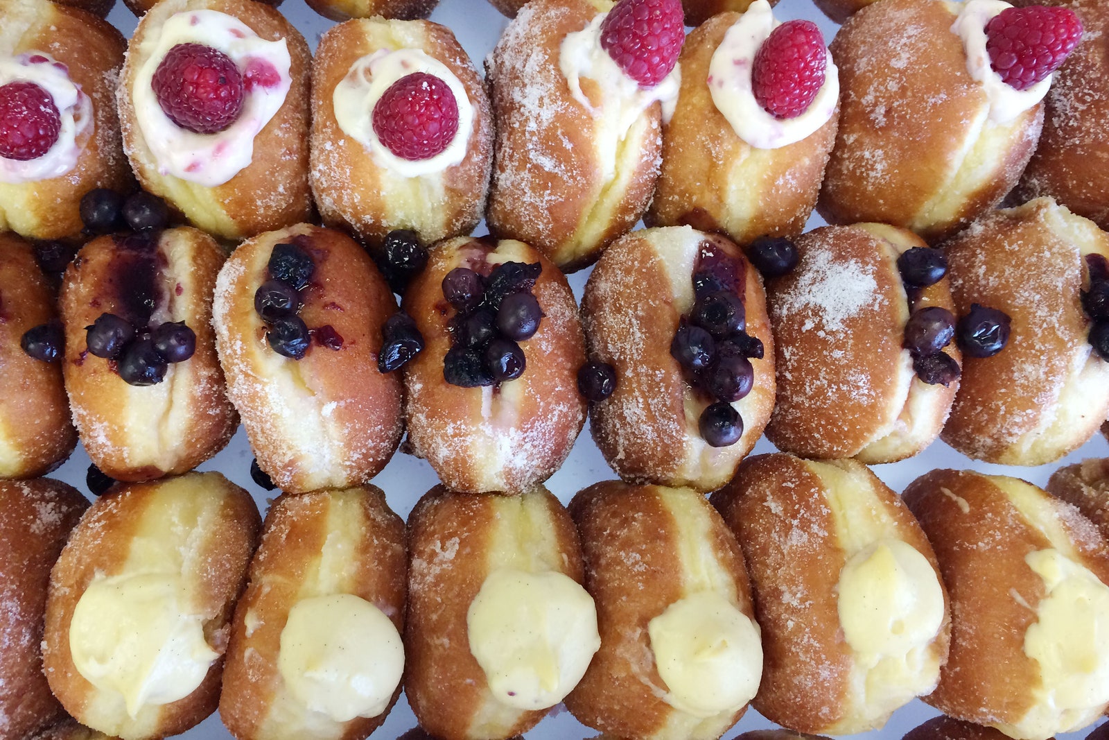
The width across the cream filling at pixel (252, 116) works out to 53 mm.
From the image, the width of the doughnut at pixel (310, 362) is estimated at 49 mm.
The width of the berry cluster at pixel (491, 323) is 30 mm.
The true width of the raspberry-topped doughnut at pixel (387, 131) is 59 mm.
As the crow flies, the doughnut at pixel (310, 362) to the cream filling at pixel (252, 116) is 79 mm.
The span of the raspberry at pixel (790, 69) along its longest direction is 31 mm.
The physical width of the raspberry at pixel (790, 69) comes out to 22 mm.
